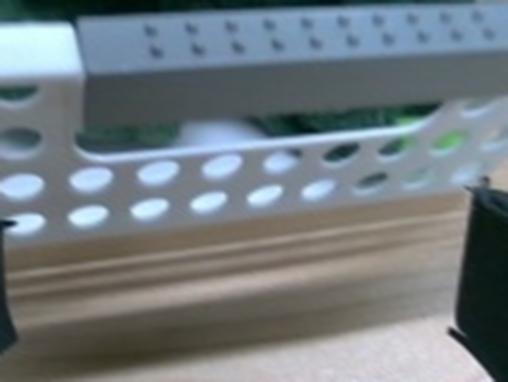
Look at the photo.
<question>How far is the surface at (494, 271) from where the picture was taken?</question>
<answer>roughly 9.8 cm</answer>
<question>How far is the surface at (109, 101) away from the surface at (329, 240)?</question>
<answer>roughly 9.3 cm</answer>
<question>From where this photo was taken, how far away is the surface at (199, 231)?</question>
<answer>roughly 17.3 cm</answer>
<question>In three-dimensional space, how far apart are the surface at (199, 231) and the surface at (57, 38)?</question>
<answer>roughly 8.5 cm</answer>
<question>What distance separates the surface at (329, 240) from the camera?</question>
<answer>roughly 18.0 cm</answer>
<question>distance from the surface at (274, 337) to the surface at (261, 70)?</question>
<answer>roughly 7.8 cm</answer>
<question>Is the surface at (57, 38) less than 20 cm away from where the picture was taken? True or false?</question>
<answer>true</answer>
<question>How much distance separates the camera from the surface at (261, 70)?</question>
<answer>roughly 10.4 cm</answer>
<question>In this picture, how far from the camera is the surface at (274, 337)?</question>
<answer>roughly 16.1 cm</answer>
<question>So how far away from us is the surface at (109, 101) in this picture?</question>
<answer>roughly 10.1 cm</answer>
